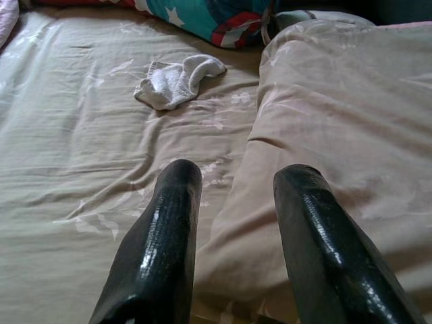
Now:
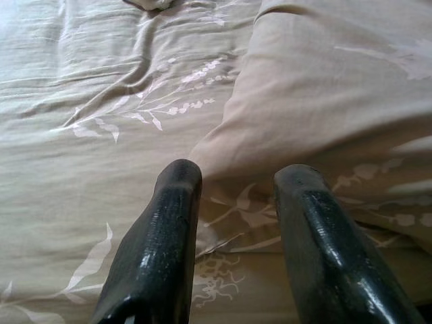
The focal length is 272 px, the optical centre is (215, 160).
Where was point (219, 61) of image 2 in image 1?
[216, 164]
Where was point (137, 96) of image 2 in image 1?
[139, 193]
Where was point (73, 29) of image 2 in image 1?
[88, 121]
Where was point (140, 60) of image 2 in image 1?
[145, 157]
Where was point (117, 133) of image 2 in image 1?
[116, 231]
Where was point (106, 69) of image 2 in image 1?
[114, 163]
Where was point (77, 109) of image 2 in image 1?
[82, 202]
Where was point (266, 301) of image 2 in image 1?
out of view
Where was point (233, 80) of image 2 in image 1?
[227, 185]
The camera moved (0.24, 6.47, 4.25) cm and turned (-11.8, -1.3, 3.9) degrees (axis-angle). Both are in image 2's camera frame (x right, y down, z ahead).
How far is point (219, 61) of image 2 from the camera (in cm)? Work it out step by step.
Same point in image 1: (216, 164)
Lens distortion: small
With the camera's turn undone = (216, 164) rotated by (11.8, 1.3, -3.9) degrees = (221, 107)
Shift in y = 107 - 61 = 46 px
Pixels from centre = 107 - 160 = -53 px
Depth = (focal length * move down - pixels from centre * move ahead) / shift = (272 * 6.47 - (-53) * 4.25) / 46 = (1759.84 - (-225.25)) / 46 = 1985.09 / 46 = 43.2 cm
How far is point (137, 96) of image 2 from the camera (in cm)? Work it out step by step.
Same point in image 1: (139, 193)
Lens distortion: small
With the camera's turn undone = (139, 193) rotated by (11.8, 1.3, -3.9) degrees = (147, 142)
Shift in y = 142 - 96 = 46 px
Pixels from centre = 142 - 160 = -18 px
Depth = (focal length * move down - pixels from centre * move ahead) / shift = (272 * 6.47 - (-18) * 4.25) / 46 = (1759.84 - (-76.5)) / 46 = 1836.34 / 46 = 39.9 cm
